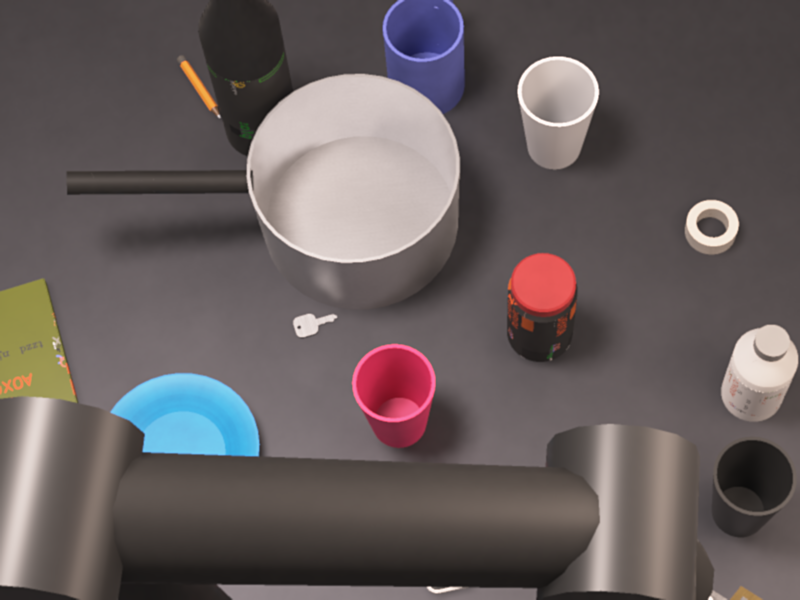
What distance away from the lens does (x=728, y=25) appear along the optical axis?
71.27 inches

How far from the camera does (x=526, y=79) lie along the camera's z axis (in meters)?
1.678

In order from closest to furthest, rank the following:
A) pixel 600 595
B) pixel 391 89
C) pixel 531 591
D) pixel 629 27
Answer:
pixel 600 595, pixel 531 591, pixel 391 89, pixel 629 27

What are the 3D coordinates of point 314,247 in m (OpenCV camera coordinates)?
(-0.085, -0.052, 1.723)

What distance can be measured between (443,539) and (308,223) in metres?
0.775

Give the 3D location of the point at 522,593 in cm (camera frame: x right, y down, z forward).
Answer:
(11.1, 26.6, 157.8)

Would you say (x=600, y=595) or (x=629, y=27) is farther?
(x=629, y=27)

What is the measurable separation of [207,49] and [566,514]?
735 mm

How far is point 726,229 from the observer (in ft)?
5.627

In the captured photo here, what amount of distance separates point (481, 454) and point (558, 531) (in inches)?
24.05

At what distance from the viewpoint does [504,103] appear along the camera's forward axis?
178.5 centimetres

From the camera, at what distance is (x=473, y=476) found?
1.023m

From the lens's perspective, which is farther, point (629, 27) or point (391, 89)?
point (629, 27)

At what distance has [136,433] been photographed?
0.963 metres

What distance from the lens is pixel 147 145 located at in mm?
1783

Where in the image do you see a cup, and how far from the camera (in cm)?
(750, 485), 159.6 cm

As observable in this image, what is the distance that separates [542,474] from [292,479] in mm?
158

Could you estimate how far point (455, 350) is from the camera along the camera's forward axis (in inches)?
66.01
